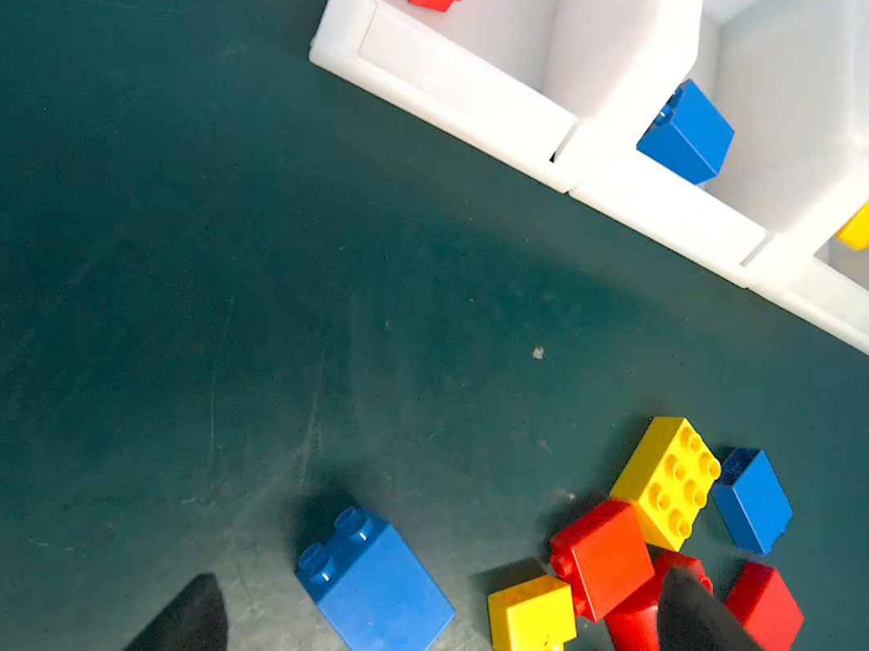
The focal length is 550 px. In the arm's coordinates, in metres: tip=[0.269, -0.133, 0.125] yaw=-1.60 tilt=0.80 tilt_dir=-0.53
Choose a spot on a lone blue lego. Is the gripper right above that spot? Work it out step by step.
Lone blue lego: pixel (376, 594)
Where the gripper would land: (302, 464)
Offset right in the picture ≈ 0.018 m
Offset up in the picture ≈ -0.033 m
Picture right, in the arm's axes = (cos(yaw), sin(yaw)) = (cos(-1.60), sin(-1.60)) = (-0.029, -1.000)
Picture up, in the arm's axes = (-sin(yaw), cos(yaw)) = (1.000, -0.029)
Move = offset right × picture right + offset up × picture up = 0.018 × (-0.029, -1.000) + (-0.033) × (1.000, -0.029) = (-0.034, -0.017) m
Goal = tip + move = (0.269, -0.133) + (-0.034, -0.017) = (0.235, -0.150) m
Length of the move = √((-0.034)² + (-0.017)²) = 0.038 m
Lined up (within 0.02 m)? 0.038 ≥ 0.02, so no
